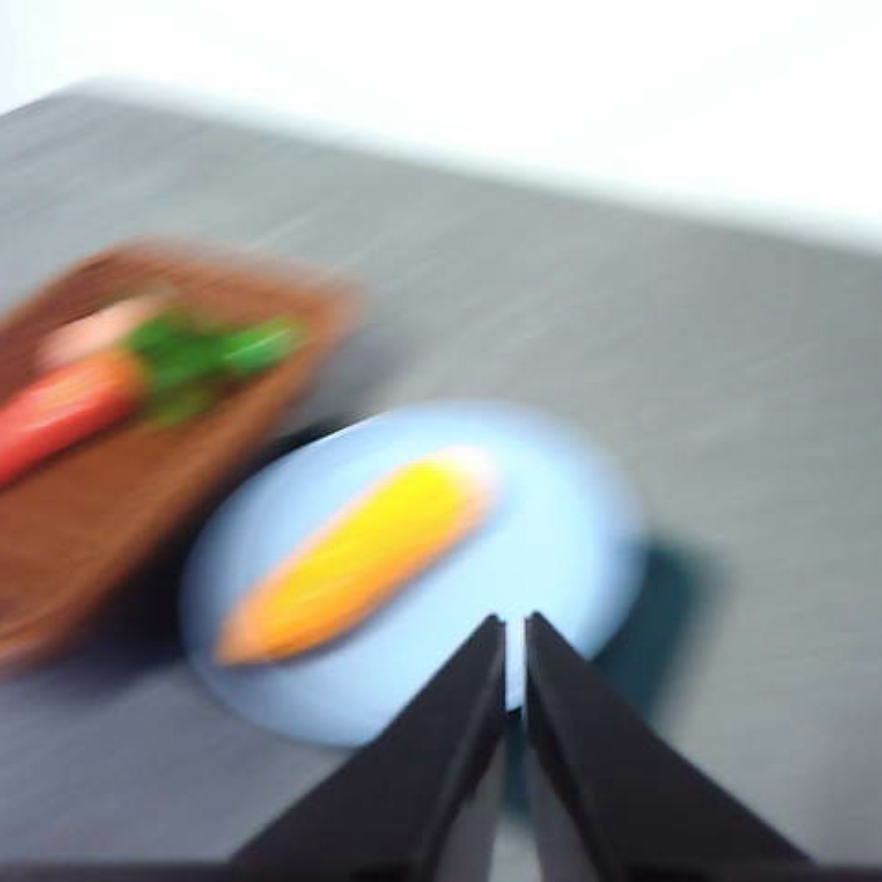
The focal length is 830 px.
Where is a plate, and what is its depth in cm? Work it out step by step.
Location: (561, 554)
Endpoints: (187, 649), (621, 483)
Apparent size = sqrt((621 - 187)^2 + (649 - 483)^2) = 465 px
Real size ≈ 24.9 cm
Depth = focal length * real size / apparent size = 830 * 24.9 / 465 = 44.4 cm
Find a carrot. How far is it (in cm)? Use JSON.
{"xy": [19, 432], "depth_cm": 44.8}
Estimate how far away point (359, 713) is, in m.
0.363
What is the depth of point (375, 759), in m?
0.080
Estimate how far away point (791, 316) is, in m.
0.619
